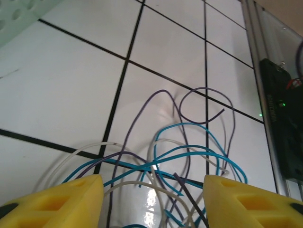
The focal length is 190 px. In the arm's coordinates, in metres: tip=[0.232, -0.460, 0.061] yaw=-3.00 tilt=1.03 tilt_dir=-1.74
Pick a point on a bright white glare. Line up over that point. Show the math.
Bright white glare: pixel (151, 196)
Going straight down, the gripper lands at: (121, 193)
Gap right in the image ≈ 0.025 m
Gap up in the image ≈ -0.002 m
Image right, in the arm's axes = (cos(yaw), sin(yaw)) = (cos(-3.00), sin(-3.00)) = (-0.990, -0.141)
Image up, in the arm's axes = (-sin(yaw), cos(yaw)) = (0.141, -0.990)
Move = gap right × image right + gap up × image up = 0.025 × (-0.990, -0.141) + (-0.002) × (0.141, -0.990) = (-0.025, -0.002) m
New position = tip + move = (0.232, -0.460) + (-0.025, -0.002) = (0.207, -0.462) m
Length of the move = √((-0.025)² + (-0.002)²) = 0.025 m
Lined up before moving (within 0.02 m)? 0.025 ≥ 0.02, so no
